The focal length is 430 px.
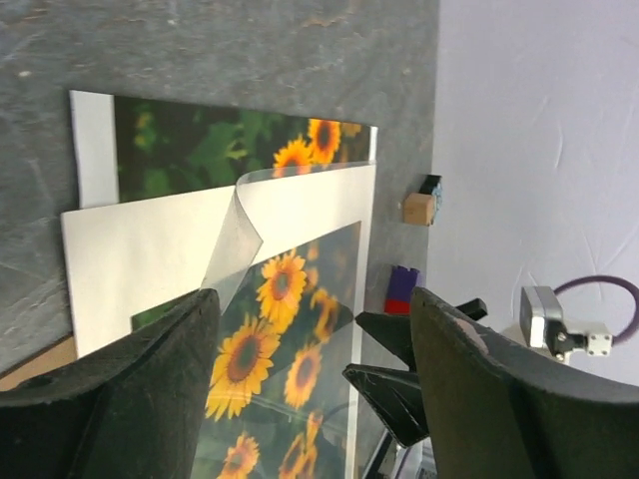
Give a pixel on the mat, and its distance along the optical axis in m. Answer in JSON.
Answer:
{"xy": [157, 244], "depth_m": 0.194}

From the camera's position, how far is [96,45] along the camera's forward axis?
0.156 m

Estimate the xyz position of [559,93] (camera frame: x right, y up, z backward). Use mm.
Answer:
(311, 190, -556)

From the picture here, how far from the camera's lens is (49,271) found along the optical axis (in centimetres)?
15.3

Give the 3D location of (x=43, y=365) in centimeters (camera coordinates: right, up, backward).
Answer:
(-10.1, -4.6, -15.6)

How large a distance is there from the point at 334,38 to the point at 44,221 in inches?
9.50

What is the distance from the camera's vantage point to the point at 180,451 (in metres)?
0.104

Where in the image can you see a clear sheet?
(234,234)

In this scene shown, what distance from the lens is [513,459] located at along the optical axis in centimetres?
6.8

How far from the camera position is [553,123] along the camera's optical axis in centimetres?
57.3

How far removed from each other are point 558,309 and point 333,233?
0.612ft

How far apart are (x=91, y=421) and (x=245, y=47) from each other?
8.27 inches

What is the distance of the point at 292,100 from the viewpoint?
27.6 cm

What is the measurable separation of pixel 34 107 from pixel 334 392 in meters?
0.351

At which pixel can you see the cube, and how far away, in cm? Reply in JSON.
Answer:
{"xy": [420, 208], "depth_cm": 52.1}

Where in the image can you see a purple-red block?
(402,289)

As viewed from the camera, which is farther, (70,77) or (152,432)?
(70,77)

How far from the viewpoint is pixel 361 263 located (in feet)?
1.396

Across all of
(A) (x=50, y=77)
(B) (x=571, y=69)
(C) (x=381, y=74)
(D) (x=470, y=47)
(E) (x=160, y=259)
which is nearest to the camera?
(A) (x=50, y=77)

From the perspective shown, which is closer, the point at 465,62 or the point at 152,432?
the point at 152,432

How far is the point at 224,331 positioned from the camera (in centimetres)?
24.6
